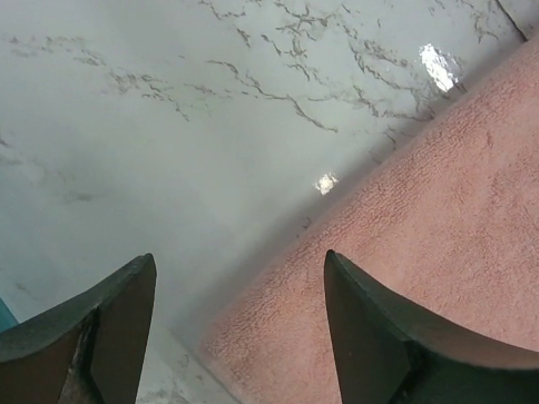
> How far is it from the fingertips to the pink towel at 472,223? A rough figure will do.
about 13 centimeters
